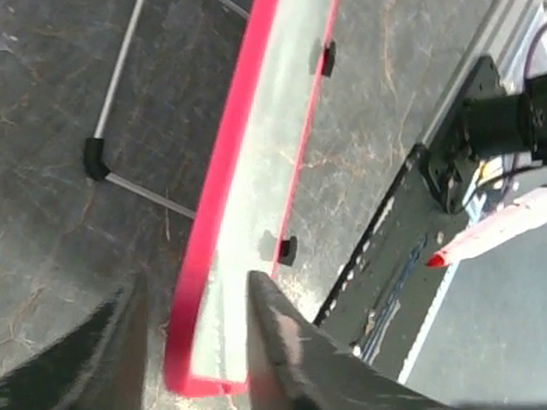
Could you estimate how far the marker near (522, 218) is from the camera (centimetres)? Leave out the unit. 18.1
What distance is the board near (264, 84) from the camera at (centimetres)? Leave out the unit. 16.2
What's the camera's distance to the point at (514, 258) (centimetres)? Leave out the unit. 74.4
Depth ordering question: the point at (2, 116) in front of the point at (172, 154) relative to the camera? yep
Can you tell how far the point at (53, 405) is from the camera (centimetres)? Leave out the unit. 7.0
